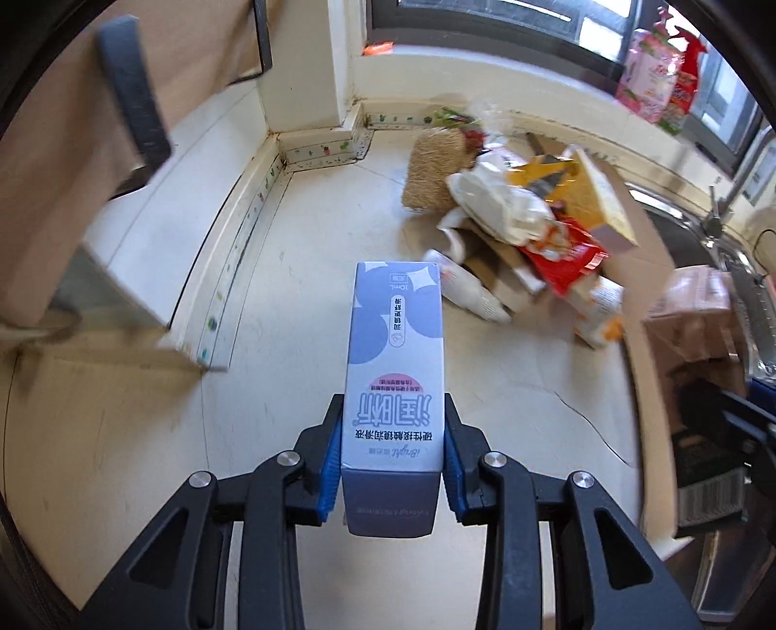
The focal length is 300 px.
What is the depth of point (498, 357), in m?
0.20
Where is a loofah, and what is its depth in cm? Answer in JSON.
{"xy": [434, 170], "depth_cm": 22.3}
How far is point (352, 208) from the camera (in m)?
0.27
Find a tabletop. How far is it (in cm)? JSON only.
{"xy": [301, 272], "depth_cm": 23.8}
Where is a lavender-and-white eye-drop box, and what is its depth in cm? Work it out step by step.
Pixel: (394, 369)
Endpoints: (344, 397), (444, 401)
Size in pixels = sqrt((444 - 344)^2 + (401 - 397)^2) = 100 px
Actual size: about 3.5 cm
Distance from the camera = focal length * actual size / size in pixels = 300 * 3.5 / 100 = 10.5 cm
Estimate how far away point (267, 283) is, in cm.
23.4
